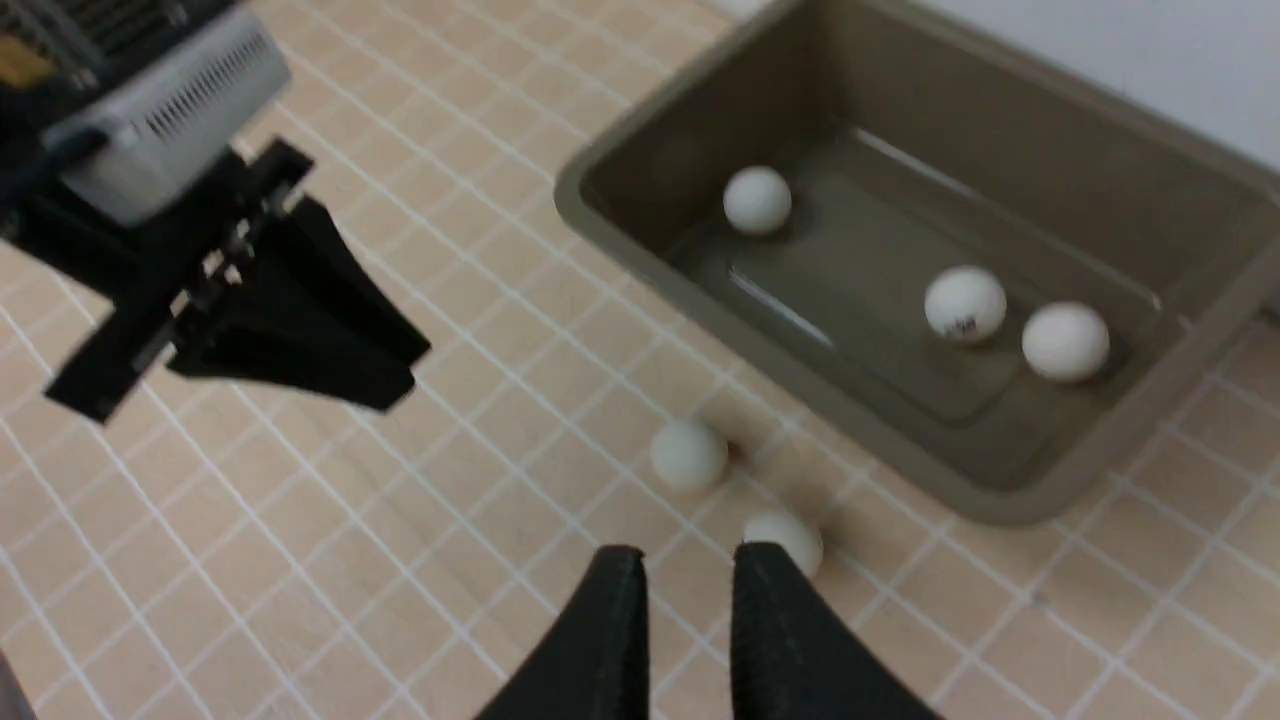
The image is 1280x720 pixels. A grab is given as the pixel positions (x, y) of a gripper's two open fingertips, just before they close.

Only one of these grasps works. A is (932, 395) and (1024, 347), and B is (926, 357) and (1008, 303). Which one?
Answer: B

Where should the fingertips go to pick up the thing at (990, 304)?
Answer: [[901, 359], [1018, 287]]

